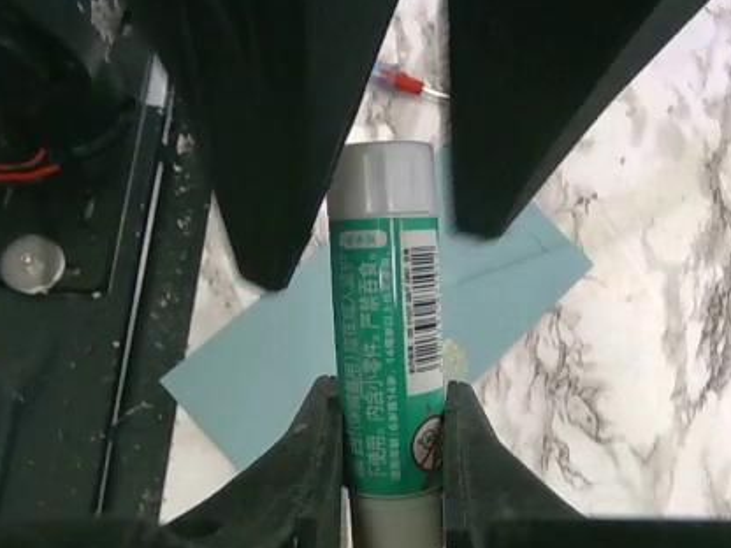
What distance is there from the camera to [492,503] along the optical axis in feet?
0.26

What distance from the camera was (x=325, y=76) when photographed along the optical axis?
0.08 meters

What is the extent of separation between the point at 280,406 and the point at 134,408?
72mm

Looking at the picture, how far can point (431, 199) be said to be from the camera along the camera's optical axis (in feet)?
0.38

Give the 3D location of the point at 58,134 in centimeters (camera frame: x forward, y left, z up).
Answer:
(36.6, 15.4, 7.0)

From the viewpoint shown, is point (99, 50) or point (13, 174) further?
point (13, 174)

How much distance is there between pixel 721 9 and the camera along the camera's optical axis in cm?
46.6

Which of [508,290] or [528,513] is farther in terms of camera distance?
[508,290]

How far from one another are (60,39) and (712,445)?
1.227ft

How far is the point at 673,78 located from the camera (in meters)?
0.44

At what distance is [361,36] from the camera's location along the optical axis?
7.8cm

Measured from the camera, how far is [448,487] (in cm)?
8.8

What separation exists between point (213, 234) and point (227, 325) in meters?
0.05

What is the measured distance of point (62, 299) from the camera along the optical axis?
0.36 m

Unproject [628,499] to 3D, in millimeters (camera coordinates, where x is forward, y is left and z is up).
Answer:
(355, -142, -122)

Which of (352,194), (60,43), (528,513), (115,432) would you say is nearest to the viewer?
(528,513)

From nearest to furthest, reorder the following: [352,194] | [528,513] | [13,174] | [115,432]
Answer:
[528,513]
[352,194]
[115,432]
[13,174]

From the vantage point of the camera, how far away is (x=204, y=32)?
0.07 metres

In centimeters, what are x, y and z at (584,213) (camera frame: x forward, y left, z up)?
(40.5, -13.2, 3.7)

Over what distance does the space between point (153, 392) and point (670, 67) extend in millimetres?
377

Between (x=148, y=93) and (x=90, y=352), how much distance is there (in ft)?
0.48

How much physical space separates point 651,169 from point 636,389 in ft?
0.46
